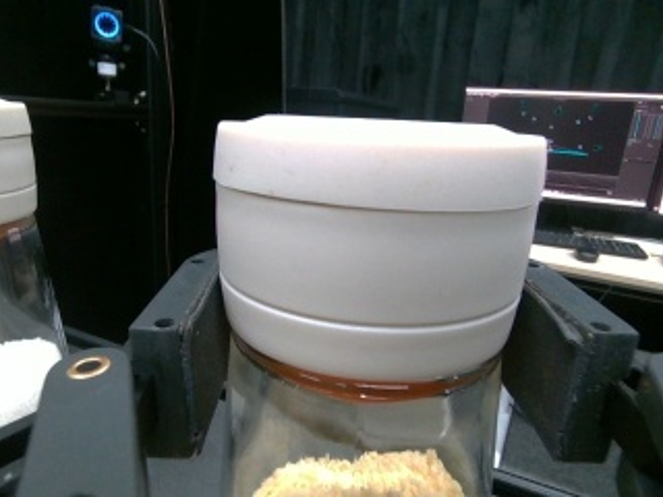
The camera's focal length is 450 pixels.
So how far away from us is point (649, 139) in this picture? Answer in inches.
61 inches.
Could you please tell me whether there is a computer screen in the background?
Yes, there is.
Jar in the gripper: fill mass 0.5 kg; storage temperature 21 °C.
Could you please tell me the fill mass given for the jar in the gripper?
The fill mass given for the jar is 0.5 kg.
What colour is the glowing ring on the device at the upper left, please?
It is blue.
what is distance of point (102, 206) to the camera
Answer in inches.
46 inches.
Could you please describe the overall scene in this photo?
A clear container with a pale top sits between two dark gripper jaws, with a crumbly substance inside it. Another similar container is partly visible at the left edge. In the background there are dark curtains, a device with a glowing ring, and a desk with a monitor, keyboard and mouse.
